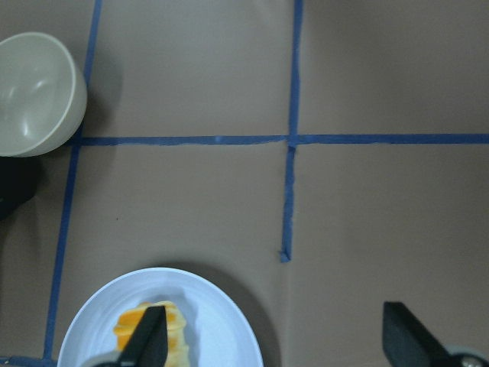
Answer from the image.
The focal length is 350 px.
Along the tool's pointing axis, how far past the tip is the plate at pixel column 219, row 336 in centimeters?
16.9 centimeters

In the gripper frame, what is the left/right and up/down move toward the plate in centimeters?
Left: 3.8 centimeters, down: 10.4 centimeters

